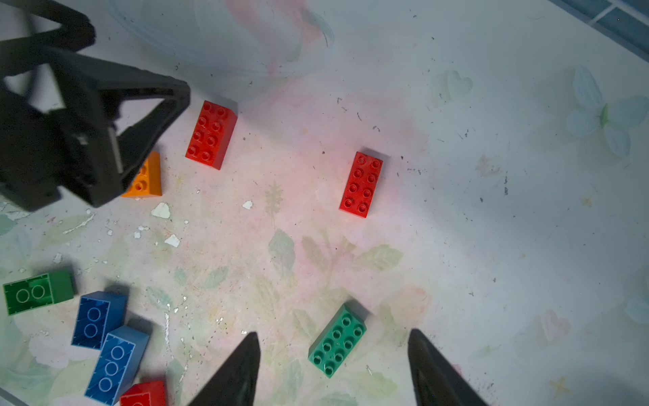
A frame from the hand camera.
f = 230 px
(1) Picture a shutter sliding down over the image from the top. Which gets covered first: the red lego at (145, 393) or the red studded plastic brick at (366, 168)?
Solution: the red studded plastic brick
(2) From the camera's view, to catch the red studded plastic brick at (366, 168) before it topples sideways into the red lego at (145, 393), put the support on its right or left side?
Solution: left
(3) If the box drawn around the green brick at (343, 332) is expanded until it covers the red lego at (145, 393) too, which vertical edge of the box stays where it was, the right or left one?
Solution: right
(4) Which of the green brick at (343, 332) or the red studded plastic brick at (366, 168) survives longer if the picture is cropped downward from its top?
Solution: the green brick
